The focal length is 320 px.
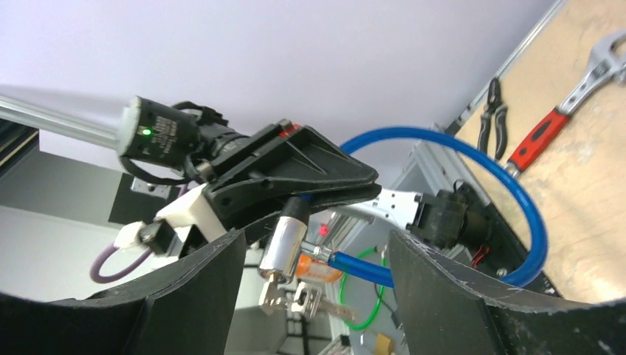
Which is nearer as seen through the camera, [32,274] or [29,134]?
[32,274]

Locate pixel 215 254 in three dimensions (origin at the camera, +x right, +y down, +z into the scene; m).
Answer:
(-0.033, 0.023, 0.103)

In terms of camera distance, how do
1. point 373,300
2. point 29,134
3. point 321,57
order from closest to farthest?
point 321,57, point 373,300, point 29,134

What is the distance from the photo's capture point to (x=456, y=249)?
0.59 m

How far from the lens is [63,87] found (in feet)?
2.10

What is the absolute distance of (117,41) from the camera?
58.9 cm

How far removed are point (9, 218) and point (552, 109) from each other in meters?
3.48

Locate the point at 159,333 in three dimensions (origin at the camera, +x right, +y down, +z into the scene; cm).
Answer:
(-3.4, 3.2, 6.7)

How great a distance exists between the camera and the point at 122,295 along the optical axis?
0.07m

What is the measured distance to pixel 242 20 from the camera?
1.901 feet

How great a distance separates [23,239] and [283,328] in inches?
83.65

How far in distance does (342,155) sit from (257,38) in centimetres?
44.9

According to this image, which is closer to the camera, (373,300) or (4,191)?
(373,300)

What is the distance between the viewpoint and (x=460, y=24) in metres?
0.61

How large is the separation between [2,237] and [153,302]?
3366 millimetres

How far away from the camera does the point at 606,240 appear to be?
0.40 m

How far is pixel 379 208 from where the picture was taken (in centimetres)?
52.5
